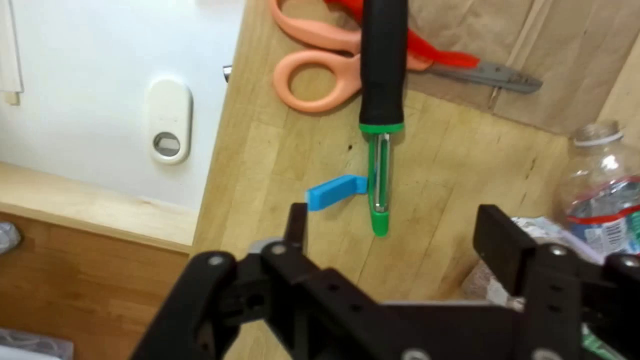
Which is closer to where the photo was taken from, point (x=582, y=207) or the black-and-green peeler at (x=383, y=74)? The black-and-green peeler at (x=383, y=74)
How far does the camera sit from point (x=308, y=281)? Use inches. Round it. About 4 inches
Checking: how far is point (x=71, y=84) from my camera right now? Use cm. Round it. About 42 centimetres
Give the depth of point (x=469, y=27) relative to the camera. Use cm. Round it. About 25 centimetres
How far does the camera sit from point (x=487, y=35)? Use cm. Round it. About 25 centimetres
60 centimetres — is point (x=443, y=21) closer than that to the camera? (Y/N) Y
